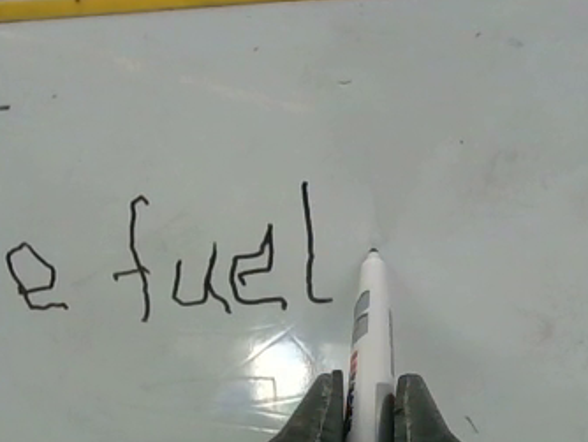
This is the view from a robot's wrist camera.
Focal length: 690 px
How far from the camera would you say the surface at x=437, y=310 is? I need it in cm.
22.3 centimetres.

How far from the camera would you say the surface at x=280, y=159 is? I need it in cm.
21.8 centimetres.

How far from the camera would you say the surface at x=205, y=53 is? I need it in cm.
21.4 centimetres.

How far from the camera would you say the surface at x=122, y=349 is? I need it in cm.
23.6 centimetres.

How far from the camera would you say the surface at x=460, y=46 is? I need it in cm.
20.6 centimetres.

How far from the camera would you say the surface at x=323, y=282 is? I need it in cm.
22.5 centimetres.

